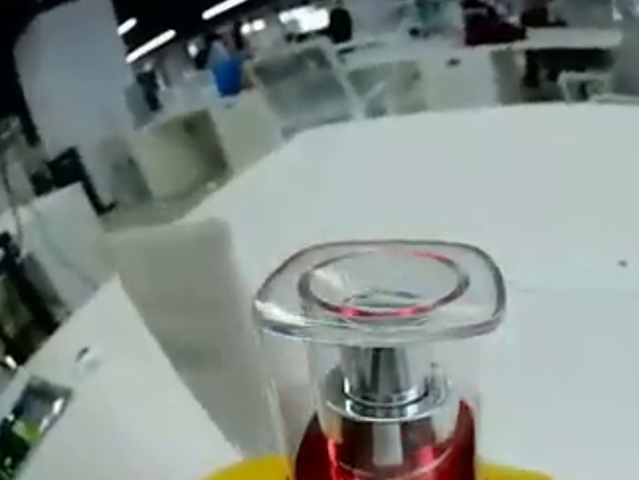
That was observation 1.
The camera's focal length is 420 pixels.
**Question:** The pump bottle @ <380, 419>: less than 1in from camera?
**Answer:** nope

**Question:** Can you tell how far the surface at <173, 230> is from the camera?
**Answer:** 5in

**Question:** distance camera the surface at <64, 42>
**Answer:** 132in

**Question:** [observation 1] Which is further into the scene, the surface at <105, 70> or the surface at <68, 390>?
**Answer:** the surface at <105, 70>

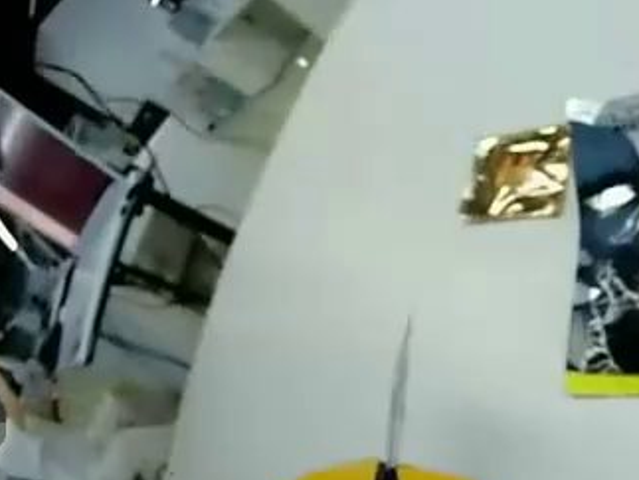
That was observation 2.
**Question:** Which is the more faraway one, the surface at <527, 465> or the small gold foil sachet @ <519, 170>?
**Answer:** the small gold foil sachet @ <519, 170>

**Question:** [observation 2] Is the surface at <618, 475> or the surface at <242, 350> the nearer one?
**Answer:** the surface at <618, 475>

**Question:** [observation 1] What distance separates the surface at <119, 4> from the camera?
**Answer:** 153in

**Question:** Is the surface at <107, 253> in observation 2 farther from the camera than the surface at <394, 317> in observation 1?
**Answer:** yep

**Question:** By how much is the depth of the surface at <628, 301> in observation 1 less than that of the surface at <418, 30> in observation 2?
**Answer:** 6in

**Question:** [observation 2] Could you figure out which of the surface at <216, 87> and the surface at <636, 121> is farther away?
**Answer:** the surface at <216, 87>

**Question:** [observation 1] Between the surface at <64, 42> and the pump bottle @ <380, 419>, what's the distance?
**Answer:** 186in

